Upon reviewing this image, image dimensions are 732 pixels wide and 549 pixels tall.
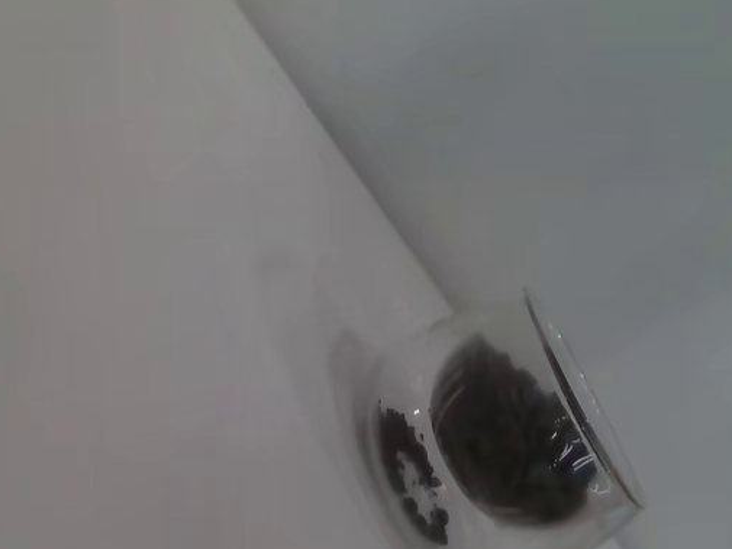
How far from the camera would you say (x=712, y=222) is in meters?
0.575

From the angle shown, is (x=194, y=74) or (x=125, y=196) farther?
(x=194, y=74)

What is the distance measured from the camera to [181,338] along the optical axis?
237mm

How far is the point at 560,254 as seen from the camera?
589mm

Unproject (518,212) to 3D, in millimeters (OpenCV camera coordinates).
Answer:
(98, -40, 568)

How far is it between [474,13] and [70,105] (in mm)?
298

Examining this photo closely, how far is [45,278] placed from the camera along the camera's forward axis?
0.640 feet

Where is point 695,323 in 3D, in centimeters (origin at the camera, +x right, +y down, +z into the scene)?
(23.5, 3.5, 62.8)

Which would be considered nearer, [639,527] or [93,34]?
[93,34]

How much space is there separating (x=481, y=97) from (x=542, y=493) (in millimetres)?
290

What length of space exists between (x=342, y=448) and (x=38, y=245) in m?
0.137

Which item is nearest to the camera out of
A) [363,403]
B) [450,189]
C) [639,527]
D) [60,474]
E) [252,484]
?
[60,474]

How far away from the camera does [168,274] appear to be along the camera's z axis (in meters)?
0.248

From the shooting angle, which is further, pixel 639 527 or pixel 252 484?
pixel 639 527

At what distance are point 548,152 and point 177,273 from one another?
1.121 ft

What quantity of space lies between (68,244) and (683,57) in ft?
1.336

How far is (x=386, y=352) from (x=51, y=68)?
0.206 metres

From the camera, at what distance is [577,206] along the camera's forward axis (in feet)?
1.857

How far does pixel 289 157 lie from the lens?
416 millimetres

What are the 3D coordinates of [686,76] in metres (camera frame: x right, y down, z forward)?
(0.187, -0.116, 0.514)

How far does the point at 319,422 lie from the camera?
292 millimetres

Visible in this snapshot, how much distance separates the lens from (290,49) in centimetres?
49.9

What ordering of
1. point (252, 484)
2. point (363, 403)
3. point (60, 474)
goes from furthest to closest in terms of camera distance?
1. point (363, 403)
2. point (252, 484)
3. point (60, 474)
